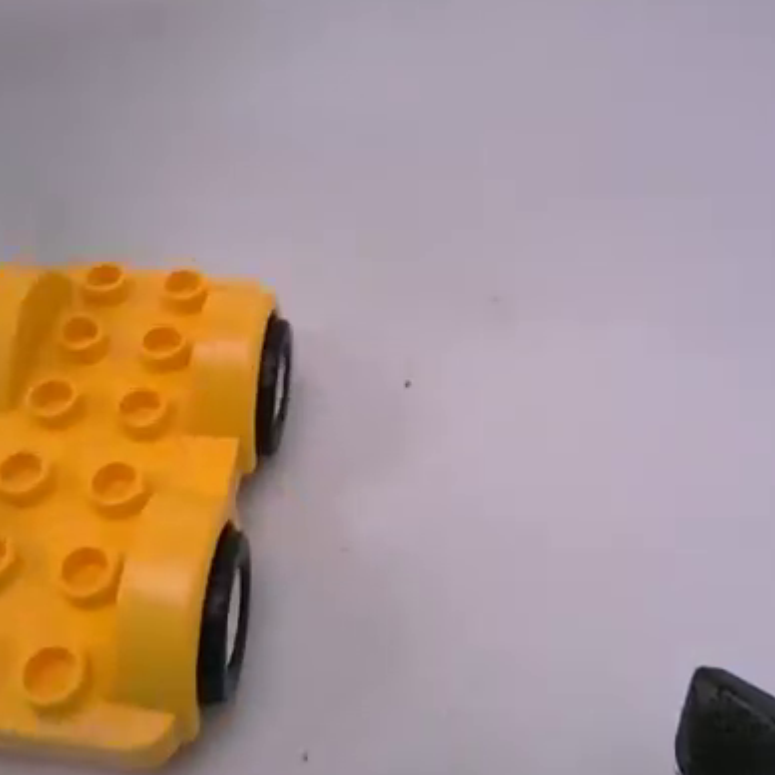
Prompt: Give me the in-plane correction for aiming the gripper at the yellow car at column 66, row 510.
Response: Correction is 0.037 metres left and 0.006 metres up.

